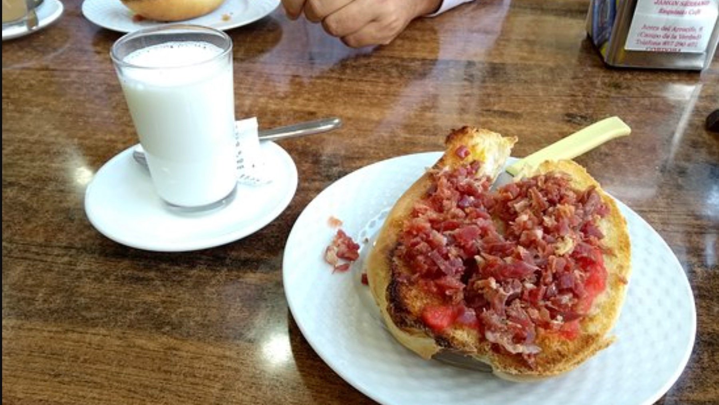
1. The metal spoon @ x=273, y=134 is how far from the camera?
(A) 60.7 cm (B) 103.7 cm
A
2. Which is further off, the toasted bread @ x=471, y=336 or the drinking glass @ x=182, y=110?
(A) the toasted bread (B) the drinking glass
B
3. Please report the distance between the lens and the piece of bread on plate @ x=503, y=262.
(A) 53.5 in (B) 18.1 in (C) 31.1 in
B
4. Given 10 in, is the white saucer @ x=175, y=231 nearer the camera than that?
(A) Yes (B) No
B
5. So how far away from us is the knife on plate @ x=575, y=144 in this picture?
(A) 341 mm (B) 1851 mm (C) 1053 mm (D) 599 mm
D
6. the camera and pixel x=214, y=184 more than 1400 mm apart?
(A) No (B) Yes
A
